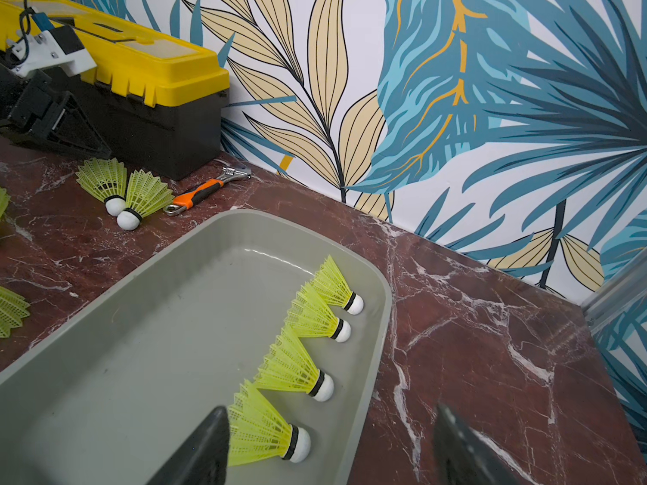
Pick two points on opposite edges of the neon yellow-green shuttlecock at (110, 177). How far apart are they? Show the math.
Actual size ~ 6.1 cm
Edge pixels: (93, 196), (123, 165)
Size in the image = sqrt((123 - 93)**2 + (196 - 165)**2) = 43 px
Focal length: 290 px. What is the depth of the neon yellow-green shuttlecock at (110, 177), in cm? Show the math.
Depth = focal length * actual size / size in the image = 290 * 6.1 / 43 = 41.1 cm
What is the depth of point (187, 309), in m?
0.348
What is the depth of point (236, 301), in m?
0.372
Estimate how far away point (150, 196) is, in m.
0.425
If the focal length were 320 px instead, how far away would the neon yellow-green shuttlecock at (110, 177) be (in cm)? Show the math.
Depth = focal length * actual size / size in the image = 320 * 6.1 / 43 = 45.4 cm
